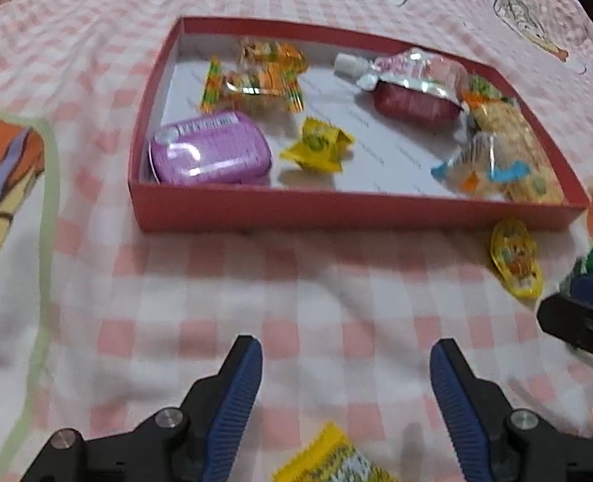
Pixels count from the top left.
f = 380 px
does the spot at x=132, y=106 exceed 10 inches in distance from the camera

No.

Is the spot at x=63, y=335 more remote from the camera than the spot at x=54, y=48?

No.

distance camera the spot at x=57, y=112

The spot at x=57, y=112 sits about 6.7 inches away.

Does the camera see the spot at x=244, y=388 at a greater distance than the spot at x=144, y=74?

No.

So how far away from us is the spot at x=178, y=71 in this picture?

About 9.4 inches from the camera.

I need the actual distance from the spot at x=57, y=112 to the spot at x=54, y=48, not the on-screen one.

I get 5.9 inches.

